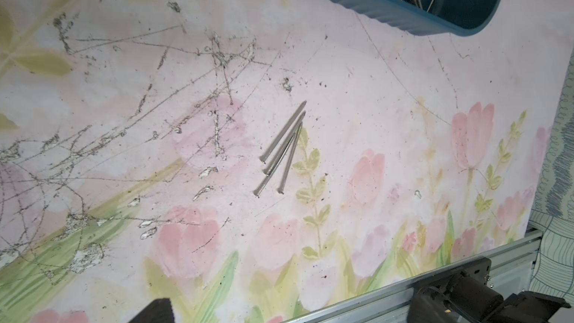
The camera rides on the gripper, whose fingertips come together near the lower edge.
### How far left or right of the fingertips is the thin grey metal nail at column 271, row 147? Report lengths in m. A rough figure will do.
Left: 0.02 metres

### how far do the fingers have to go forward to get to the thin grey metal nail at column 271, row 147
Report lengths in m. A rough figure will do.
About 0.18 metres

